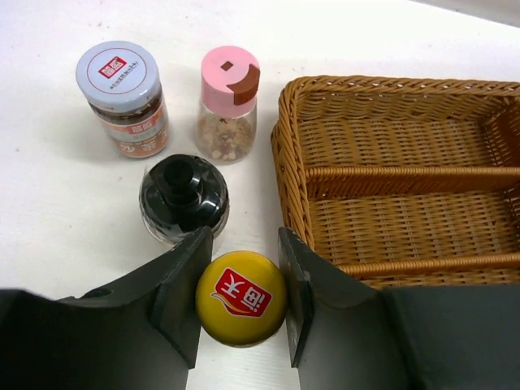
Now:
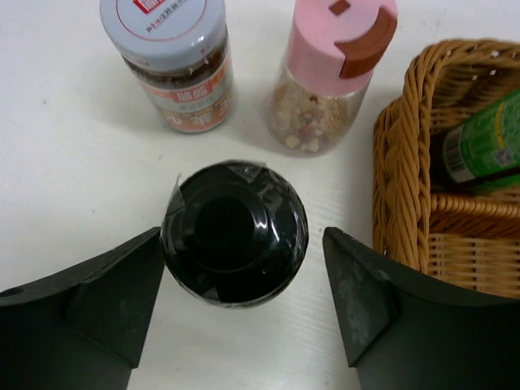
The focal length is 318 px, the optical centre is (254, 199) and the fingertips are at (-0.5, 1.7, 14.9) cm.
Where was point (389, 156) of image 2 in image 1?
[281, 153]
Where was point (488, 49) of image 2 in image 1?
[324, 80]
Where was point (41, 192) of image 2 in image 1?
[22, 218]
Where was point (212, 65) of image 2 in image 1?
[154, 107]
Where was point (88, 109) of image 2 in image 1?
[55, 151]
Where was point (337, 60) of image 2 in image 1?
[230, 94]
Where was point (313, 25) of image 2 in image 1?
[213, 77]
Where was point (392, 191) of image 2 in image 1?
[285, 174]
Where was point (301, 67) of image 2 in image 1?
[211, 102]
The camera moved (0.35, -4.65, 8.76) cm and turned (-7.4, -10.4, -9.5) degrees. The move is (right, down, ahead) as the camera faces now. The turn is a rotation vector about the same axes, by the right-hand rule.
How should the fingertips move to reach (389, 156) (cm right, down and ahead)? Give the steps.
In image 1: (281, 153)
Lens distortion: small
Without the rotation = (281, 153) rotated by (7.4, 10.4, 9.5) degrees = (353, 118)
Disparity in y = 118 − 156 = -38 px
Pixels from centre = 118 − 199 = -81 px
Depth = (focal length × move down − pixels from centre × move ahead) ÷ disparity = (318 × (-4.65) − (-81) × 8.76) ÷ (-38) = (-1478.7 − (-709.56)) ÷ (-38) = -769.14 ÷ (-38) = 20.2 cm
Right of the camera = (x − centre x) × depth ÷ focal length = (389 − 254) × 20.2 ÷ 318 = 8.6 cm
Down from the camera = (y − centre y) × depth ÷ focal length = (156 − 199) × 20.2 ÷ 318 = -2.7 cm
From the fingertips = (right, down, depth) − fingertips = (8.6, -2.7, 20.2) − (-0.5, 1.7, 14.9) = (9.1, -4.4, 5.3) cm
Would the fingertips close on that exact spot? no
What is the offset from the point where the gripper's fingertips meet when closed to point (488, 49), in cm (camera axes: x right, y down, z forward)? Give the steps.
In image 1: (324, 80)
Lens distortion: small
Without the rotation = (324, 80) rotated by (7.4, 10.4, 9.5) degrees = (419, 41)
Disparity in x = 419 − 488 = -69 px
Pixels from centre = 419 − 254 = 165 px
Depth = (focal length × move right − pixels from centre × move ahead) ÷ disparity = (318 × 0.35 − 165 × 8.76) ÷ (-69) = (111.3 − 1445.4) ÷ (-69) = -1334.1 ÷ (-69) = 19.3 cm
Right of the camera ≈ 14.4 cm
Down from the camera ≈ -9.3 cm
From the fingertips = (right, down, depth) − fingertips = (14.4, -9.3, 19.3) − (-0.5, 1.7, 14.9) = (14.9, -11.0, 4.4) cm
Would the fingertips close on that exact spot? no
